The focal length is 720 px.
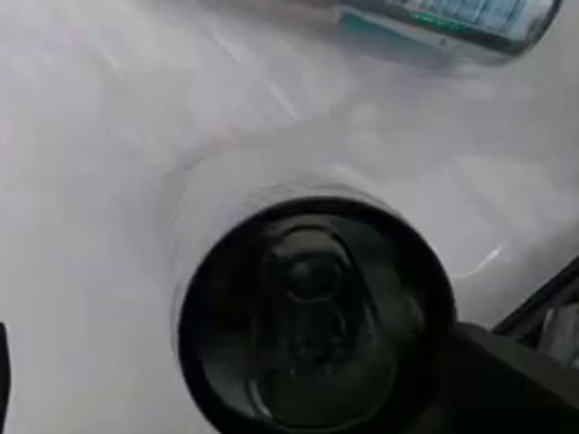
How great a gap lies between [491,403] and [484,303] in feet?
0.71

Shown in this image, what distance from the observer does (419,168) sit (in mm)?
299

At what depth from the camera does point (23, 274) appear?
27.8 cm

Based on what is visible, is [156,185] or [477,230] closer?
[156,185]

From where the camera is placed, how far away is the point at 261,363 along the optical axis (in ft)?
0.45

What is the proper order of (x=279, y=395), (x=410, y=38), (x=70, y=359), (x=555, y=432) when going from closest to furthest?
1. (x=555, y=432)
2. (x=279, y=395)
3. (x=410, y=38)
4. (x=70, y=359)

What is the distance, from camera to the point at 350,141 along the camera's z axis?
29.3cm

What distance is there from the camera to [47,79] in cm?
26.9

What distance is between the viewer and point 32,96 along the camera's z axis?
26.9 centimetres

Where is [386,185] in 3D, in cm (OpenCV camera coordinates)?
(3.6, -1.2, 29.8)

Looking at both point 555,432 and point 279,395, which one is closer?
point 555,432

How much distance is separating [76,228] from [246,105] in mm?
82

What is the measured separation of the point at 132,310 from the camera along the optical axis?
0.29m

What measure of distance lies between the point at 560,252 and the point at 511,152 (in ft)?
0.15

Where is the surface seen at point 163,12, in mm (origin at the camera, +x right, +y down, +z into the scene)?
(-48, -78, 273)

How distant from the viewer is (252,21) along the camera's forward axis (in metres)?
0.28

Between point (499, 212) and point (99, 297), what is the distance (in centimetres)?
16.4

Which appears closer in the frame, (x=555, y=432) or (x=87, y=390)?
(x=555, y=432)

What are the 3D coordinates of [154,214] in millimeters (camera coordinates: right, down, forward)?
(-54, -1, 284)

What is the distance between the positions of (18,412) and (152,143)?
0.412 feet

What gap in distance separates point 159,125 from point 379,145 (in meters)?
0.09

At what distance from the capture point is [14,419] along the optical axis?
0.939ft

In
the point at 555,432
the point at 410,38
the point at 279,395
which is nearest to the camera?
the point at 555,432
